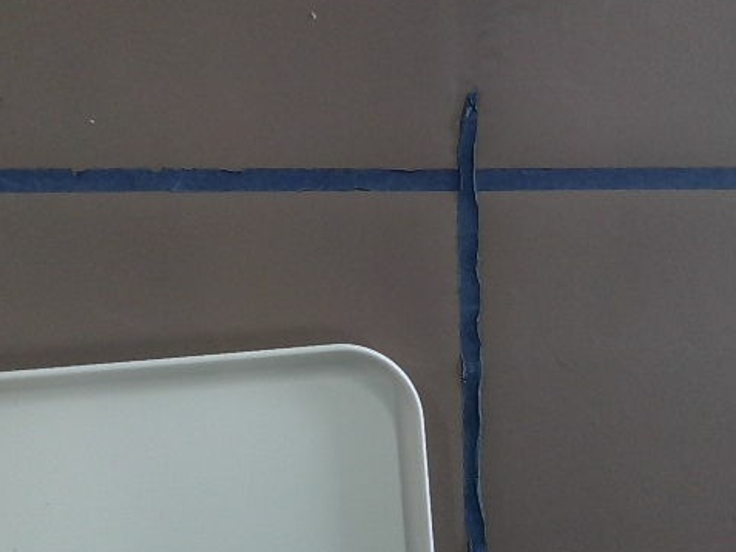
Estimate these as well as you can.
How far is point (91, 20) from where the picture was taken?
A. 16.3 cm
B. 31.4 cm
B
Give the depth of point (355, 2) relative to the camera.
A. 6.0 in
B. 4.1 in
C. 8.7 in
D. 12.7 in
D
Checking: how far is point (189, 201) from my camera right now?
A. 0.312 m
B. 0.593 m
A
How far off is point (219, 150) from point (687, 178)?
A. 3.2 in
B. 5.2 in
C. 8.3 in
C
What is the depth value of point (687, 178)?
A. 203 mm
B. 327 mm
B
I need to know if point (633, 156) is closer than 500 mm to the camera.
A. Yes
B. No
A
